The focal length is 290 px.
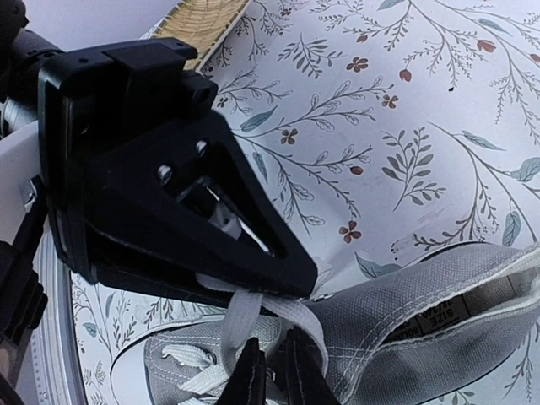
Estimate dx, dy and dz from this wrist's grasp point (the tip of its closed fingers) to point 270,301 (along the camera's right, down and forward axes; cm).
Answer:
(-0.2, -1.7, 0.2)

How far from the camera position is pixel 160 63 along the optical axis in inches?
3.19

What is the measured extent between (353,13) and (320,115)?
0.122 metres

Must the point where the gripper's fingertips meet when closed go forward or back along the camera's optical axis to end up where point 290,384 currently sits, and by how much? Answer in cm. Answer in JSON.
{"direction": "back", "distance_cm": 2.8}

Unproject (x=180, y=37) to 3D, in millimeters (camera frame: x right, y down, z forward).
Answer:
(-120, -217, 328)

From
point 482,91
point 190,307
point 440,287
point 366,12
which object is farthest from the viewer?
point 366,12

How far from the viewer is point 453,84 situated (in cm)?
15.6

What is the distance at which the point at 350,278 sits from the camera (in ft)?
0.494

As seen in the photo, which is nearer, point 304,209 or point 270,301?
point 270,301

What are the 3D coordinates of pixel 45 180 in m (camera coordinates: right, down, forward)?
(-0.079, -0.007, 0.079)

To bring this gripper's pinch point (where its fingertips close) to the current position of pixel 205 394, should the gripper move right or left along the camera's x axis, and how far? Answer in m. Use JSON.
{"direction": "left", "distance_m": 0.032}

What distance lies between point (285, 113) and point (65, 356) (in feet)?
1.219

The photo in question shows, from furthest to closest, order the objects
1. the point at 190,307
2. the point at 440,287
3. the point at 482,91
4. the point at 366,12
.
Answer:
the point at 366,12
the point at 190,307
the point at 482,91
the point at 440,287

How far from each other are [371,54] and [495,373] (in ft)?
0.742

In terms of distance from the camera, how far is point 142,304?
0.215 meters

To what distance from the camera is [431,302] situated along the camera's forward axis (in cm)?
8.3

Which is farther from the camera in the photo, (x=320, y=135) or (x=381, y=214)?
(x=320, y=135)

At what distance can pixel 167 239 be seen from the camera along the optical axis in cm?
7.8

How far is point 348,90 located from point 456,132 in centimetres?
8.2

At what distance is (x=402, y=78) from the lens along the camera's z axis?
0.176 m

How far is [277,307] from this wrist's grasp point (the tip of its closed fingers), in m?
0.015

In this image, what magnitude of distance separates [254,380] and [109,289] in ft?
0.779

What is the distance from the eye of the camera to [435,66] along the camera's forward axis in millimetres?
166

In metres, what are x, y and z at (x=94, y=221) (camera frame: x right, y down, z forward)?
(-0.053, 0.006, 0.075)

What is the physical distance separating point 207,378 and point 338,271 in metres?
0.090

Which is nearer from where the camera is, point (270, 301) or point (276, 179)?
point (270, 301)

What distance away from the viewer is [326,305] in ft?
0.349
